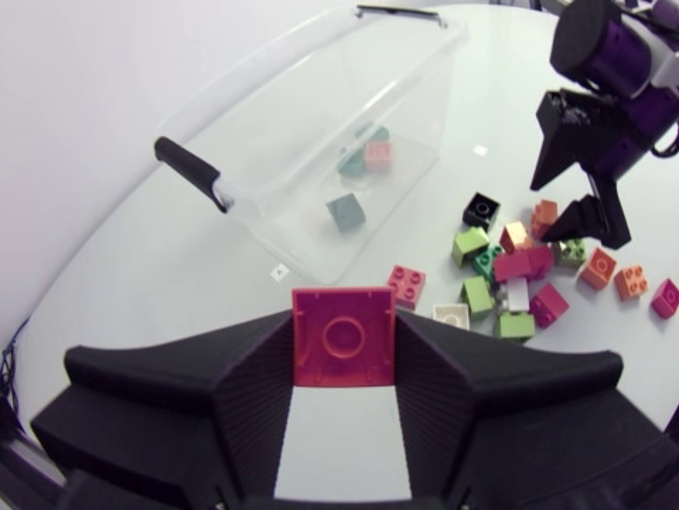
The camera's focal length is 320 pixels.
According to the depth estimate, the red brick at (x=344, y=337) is 9.9 cm from the camera.
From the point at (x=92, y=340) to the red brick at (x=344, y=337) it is 46.4 cm.
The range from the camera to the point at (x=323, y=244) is 26.1 cm.
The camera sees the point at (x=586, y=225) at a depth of 21.3 cm.
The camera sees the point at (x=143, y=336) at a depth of 34.7 cm.
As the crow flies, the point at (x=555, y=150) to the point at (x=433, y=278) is 17.7 cm.
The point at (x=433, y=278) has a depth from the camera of 30.8 cm.
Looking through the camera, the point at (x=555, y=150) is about 24.5 cm away.
